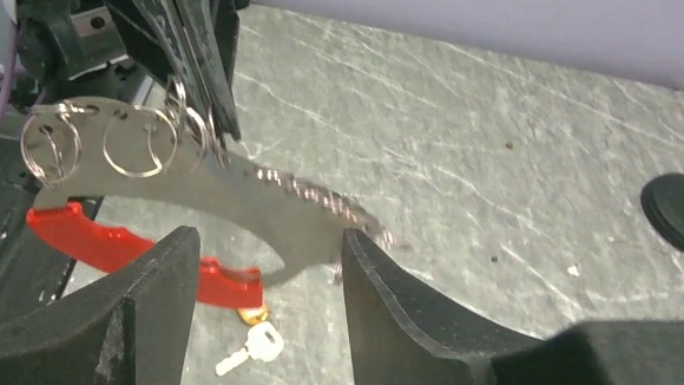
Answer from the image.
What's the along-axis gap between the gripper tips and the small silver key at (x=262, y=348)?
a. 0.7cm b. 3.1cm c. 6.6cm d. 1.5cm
c
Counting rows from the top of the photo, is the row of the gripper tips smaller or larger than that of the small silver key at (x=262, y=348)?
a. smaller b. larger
a
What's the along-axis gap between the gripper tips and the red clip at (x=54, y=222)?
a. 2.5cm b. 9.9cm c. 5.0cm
a
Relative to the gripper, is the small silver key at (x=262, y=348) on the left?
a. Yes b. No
a
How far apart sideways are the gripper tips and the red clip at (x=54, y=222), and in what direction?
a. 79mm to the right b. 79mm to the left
b
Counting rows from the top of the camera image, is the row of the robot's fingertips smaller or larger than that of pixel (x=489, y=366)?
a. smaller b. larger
a
